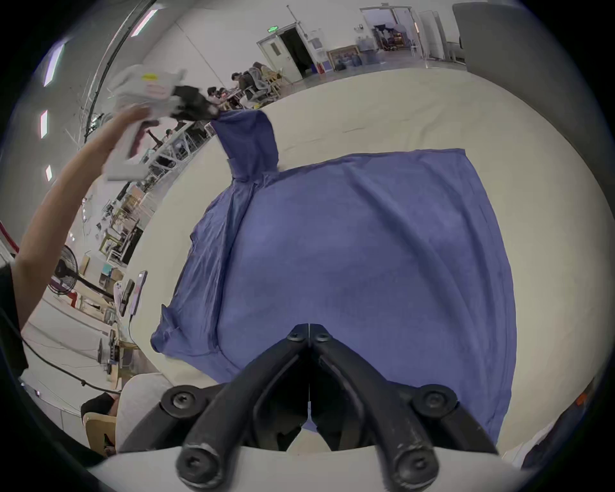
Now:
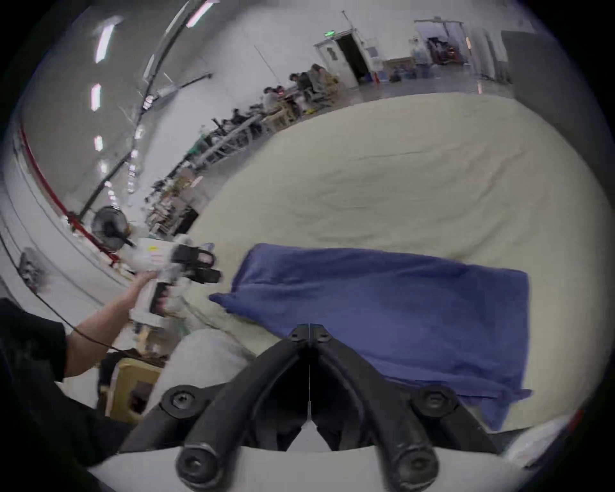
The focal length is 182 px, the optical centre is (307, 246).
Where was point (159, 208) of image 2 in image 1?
[111, 233]
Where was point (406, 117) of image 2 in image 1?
[342, 97]
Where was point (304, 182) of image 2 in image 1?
[226, 187]
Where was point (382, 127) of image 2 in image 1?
[315, 111]
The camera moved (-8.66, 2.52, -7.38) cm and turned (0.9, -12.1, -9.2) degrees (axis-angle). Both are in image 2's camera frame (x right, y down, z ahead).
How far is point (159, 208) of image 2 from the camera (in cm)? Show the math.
Same point in image 1: (111, 233)
Lens distortion: too large to triangulate
Depth ≈ 406.9 cm
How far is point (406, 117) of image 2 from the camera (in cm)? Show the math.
Same point in image 1: (342, 97)
Lens distortion: too large to triangulate
Depth ≈ 56.7 cm
